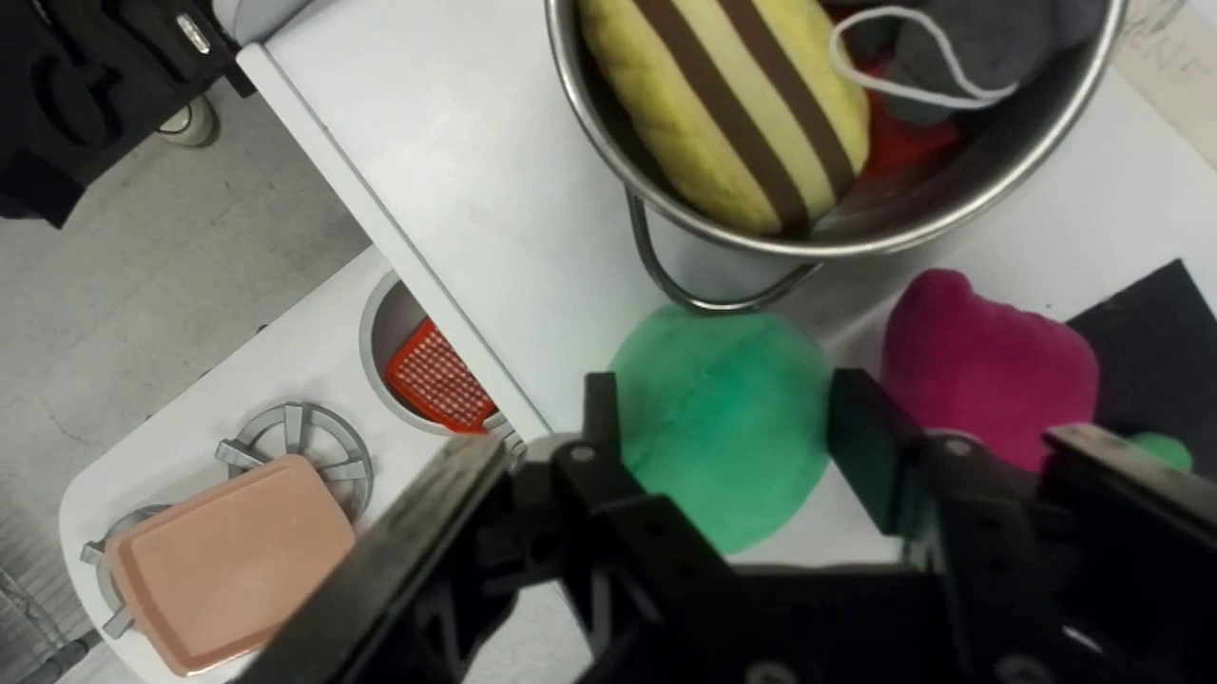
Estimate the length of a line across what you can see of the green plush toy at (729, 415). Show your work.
Actual size ≈ 6.2 cm
Endpoints: (632, 332), (814, 488)
Size in pixels = √((814 − 632)² + (488 − 332)²) = 240 px
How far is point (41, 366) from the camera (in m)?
1.116
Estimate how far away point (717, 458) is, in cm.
15.8
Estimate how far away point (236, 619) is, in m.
0.639
